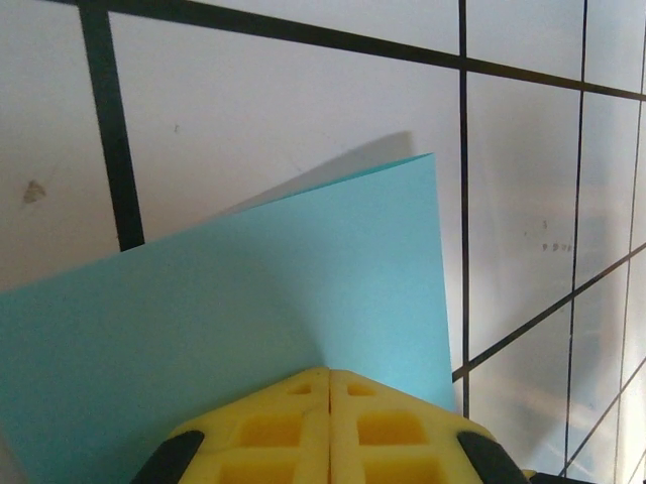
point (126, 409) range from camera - 7 cm
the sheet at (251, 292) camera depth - 8 cm
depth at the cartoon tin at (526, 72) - not in the image
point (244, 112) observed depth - 8 cm
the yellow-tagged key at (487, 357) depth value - not in the image
